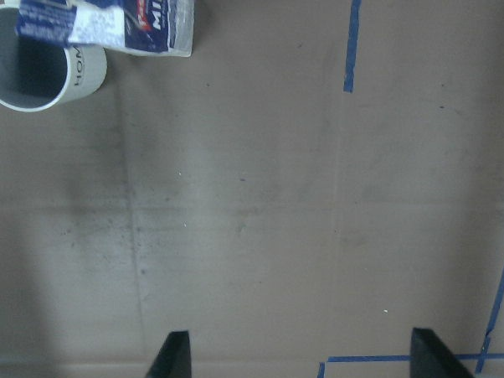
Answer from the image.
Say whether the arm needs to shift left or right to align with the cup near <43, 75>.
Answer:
Left, judging by the image.
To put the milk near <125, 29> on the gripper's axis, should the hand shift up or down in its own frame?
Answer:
The gripper should go up.
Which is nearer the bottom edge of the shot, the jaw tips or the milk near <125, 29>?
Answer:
The jaw tips are nearer the bottom of the shot than the milk near <125, 29>.
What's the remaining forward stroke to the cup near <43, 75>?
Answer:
I'd say 24.9 cm.
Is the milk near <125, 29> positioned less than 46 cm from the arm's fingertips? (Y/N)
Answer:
Y.
